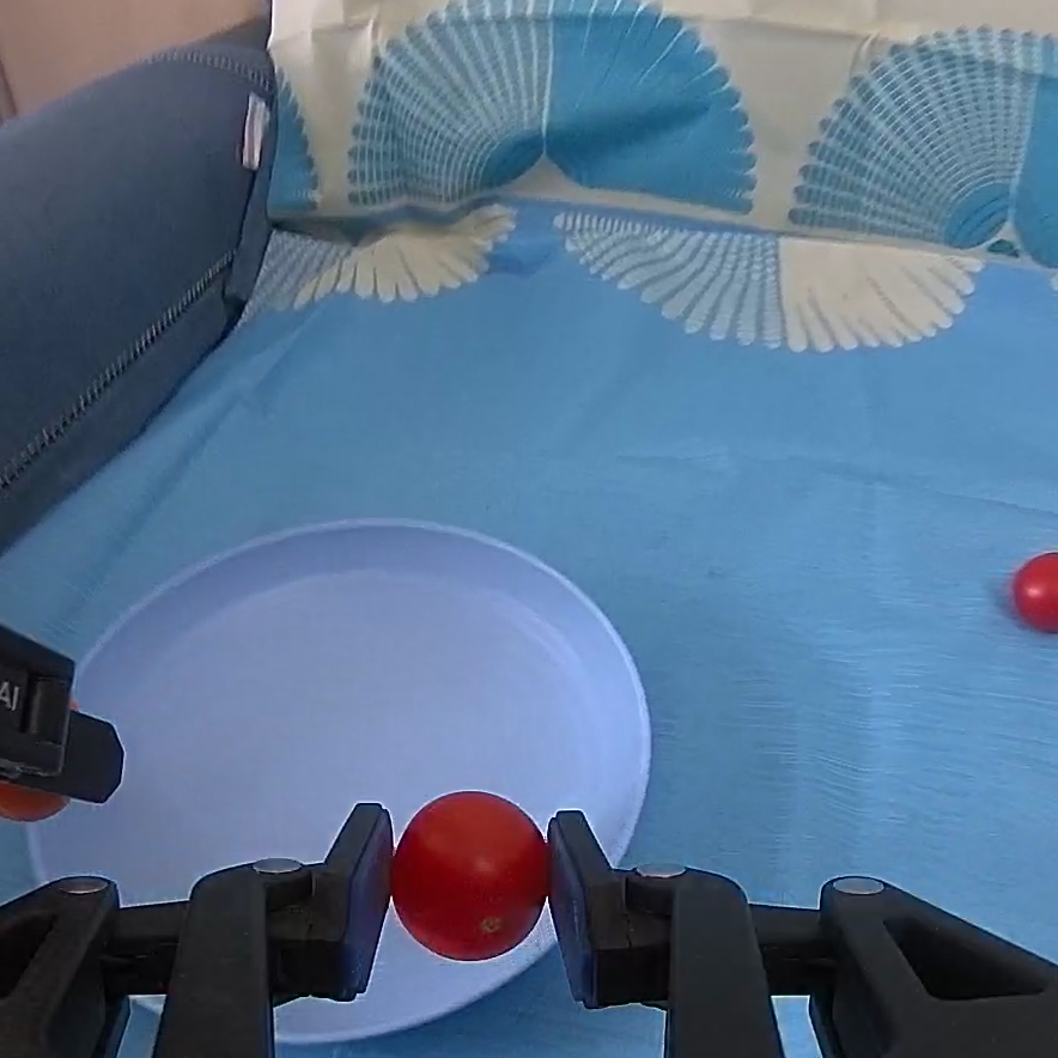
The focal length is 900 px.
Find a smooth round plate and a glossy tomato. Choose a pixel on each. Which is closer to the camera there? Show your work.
Smooth round plate: at (351, 630), depth ≈ 32.1 cm
Glossy tomato: at (470, 876), depth ≈ 12.8 cm
Comparison: 12.8 < 32.1
Closer to the camera: glossy tomato
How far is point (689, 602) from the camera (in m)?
0.327
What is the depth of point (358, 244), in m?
0.559
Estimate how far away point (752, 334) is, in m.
0.446
